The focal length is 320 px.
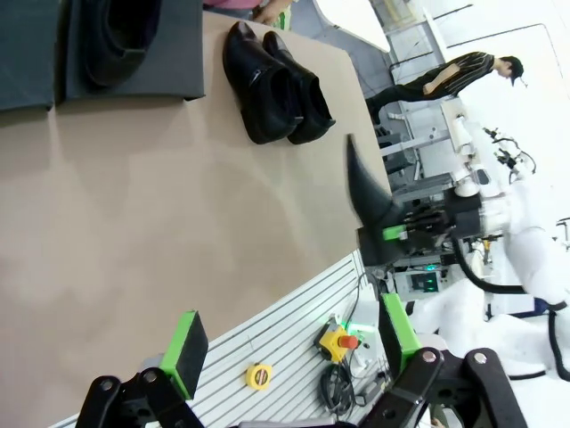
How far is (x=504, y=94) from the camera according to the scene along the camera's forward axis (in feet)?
10.27

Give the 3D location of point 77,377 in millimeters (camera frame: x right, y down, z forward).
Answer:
(-262, 198, 312)

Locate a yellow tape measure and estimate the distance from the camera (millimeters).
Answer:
(259,377), 670 millimeters

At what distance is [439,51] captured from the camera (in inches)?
145.00

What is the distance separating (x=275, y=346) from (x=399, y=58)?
4.59 meters

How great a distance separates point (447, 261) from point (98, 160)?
106.78 inches

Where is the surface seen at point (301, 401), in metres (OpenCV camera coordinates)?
(0.039, 0.486, 0.772)

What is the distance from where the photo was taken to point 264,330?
2.395ft

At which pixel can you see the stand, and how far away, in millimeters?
(183, 62), 419 millimeters

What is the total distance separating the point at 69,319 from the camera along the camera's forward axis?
0.32 m

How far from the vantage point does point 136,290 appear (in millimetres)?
400

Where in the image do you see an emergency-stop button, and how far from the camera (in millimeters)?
(342, 341), 812 millimeters

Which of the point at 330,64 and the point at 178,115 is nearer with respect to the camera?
the point at 178,115

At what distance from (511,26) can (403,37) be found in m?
1.61

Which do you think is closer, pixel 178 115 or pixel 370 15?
pixel 178 115

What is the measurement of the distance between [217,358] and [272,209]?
328mm

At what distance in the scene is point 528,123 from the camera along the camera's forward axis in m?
2.98

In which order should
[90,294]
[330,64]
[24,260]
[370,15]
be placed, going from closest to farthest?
1. [24,260]
2. [90,294]
3. [330,64]
4. [370,15]

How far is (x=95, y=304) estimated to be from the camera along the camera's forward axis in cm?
35.4

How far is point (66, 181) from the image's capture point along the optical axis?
34.7 centimetres
